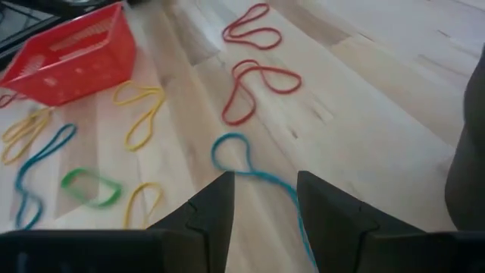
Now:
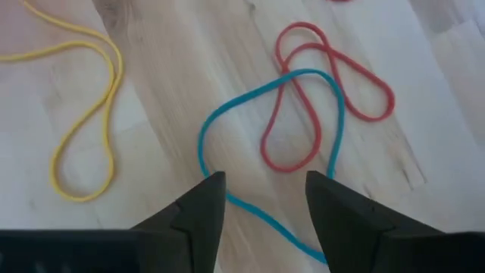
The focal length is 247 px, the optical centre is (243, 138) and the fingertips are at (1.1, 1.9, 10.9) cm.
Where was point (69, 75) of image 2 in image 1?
[142, 104]
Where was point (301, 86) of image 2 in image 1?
[246, 87]
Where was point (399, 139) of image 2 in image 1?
[310, 97]
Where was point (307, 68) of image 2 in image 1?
[249, 78]
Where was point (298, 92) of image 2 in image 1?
[244, 90]
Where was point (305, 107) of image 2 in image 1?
[248, 95]
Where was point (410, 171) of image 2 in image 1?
[321, 113]
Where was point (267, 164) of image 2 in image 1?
[225, 123]
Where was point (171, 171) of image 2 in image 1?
[175, 135]
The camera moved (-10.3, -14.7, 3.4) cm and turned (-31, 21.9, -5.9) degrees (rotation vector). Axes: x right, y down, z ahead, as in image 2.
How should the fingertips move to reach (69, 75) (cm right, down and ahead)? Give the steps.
Same point in image 1: (142, 104)
Lens distortion: small
Corrected for the turn = (142, 104) rotated by (31, -21.9, 5.9) degrees = (-53, -139)
Disparity in y = -139 - 75 = -214 px
Pixels from centre = -139 - 138 = -277 px
Depth = (focal length * move down - pixels from centre * move ahead) / disparity = (247 * (-14.7) - (-277) * 3.4) / (-214) = (-3630.9 - (-941.8)) / (-214) = -2689.1 / (-214) = 12.6 cm
Right of the camera = (x - centre x) * depth / focal length = (69 - 243) * 12.6 / 247 = -8.9 cm
Down from the camera = (y - centre y) * depth / focal length = (75 - 138) * 12.6 / 247 = -3.2 cm
Offset = (right, down, depth) - fingertips = (-8.9, -3.2, 12.6) - (1.1, 1.9, 10.9) = (-10.0, -5.1, 1.7) cm
If I closed now, would that point be between the fingertips? no
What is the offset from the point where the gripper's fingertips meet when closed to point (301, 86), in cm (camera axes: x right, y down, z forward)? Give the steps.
Same point in image 1: (246, 87)
Lens distortion: small
Corrected for the turn = (246, 87) rotated by (31, -21.9, 5.9) degrees = (145, -110)
Disparity in y = -110 - 86 = -196 px
Pixels from centre = -110 - 138 = -248 px
Depth = (focal length * move down - pixels from centre * move ahead) / disparity = (247 * (-14.7) - (-248) * 3.4) / (-196) = (-3630.9 - (-843.2)) / (-196) = -2787.7 / (-196) = 14.2 cm
Right of the camera = (x - centre x) * depth / focal length = (301 - 243) * 14.2 / 247 = 3.3 cm
Down from the camera = (y - centre y) * depth / focal length = (86 - 138) * 14.2 / 247 = -3.0 cm
Offset = (right, down, depth) - fingertips = (3.3, -3.0, 14.2) - (1.1, 1.9, 10.9) = (2.2, -4.9, 3.3) cm
If I closed now, would that point be between the fingertips? no
